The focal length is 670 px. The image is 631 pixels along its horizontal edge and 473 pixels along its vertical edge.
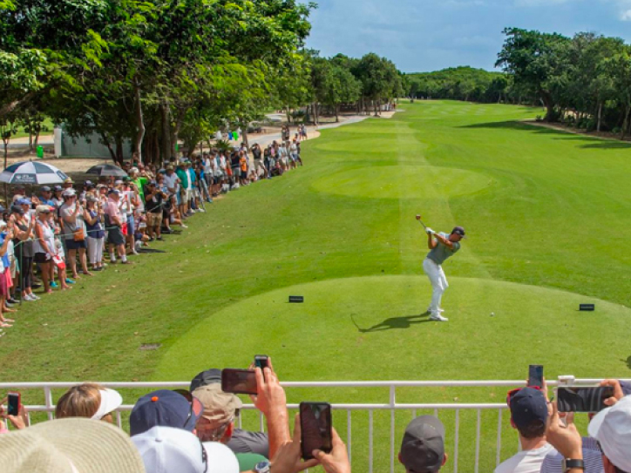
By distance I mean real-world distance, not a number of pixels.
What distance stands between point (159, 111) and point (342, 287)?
66.7 feet

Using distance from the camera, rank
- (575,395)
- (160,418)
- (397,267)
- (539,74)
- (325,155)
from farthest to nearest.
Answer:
(539,74) → (325,155) → (397,267) → (575,395) → (160,418)

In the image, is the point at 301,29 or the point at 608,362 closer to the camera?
the point at 608,362

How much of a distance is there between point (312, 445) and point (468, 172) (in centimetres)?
2614

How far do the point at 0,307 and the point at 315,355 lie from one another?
6080 millimetres

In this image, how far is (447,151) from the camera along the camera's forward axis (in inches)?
1468

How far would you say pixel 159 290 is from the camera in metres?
13.7

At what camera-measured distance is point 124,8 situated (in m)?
19.1

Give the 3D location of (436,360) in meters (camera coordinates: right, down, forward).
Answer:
(1.63, 1.67, 8.99)

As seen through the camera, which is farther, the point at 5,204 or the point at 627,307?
the point at 5,204

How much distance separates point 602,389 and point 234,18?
2165cm

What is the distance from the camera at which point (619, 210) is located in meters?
22.7

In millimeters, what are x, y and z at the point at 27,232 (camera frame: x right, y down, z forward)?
(-5602, -84, 13023)

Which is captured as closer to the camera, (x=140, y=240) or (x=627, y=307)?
(x=627, y=307)

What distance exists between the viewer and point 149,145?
1305 inches

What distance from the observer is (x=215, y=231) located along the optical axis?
1999cm

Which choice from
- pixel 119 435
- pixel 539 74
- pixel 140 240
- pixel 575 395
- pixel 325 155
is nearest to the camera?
pixel 119 435

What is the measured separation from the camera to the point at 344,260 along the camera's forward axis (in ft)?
51.3

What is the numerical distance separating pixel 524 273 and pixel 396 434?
8.24 m

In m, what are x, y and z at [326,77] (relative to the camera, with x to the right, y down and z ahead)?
(1.09, -15.93, 66.88)

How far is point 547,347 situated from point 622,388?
16.2 ft

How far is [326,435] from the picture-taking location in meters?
3.40

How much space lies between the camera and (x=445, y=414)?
7519 mm
